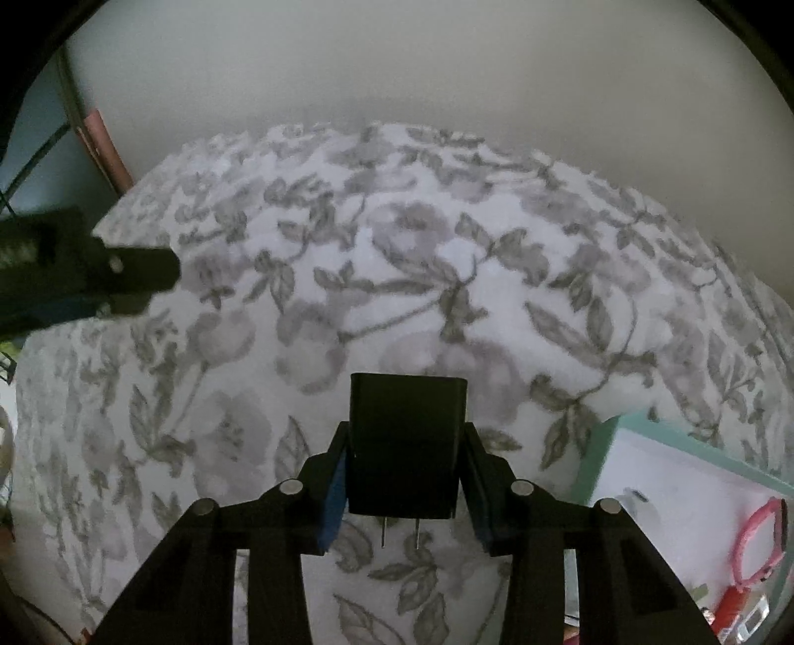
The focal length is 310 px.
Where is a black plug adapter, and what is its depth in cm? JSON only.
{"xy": [406, 421], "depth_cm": 9.9}
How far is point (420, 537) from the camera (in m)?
0.12
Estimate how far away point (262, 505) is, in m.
0.07
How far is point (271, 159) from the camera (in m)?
0.30
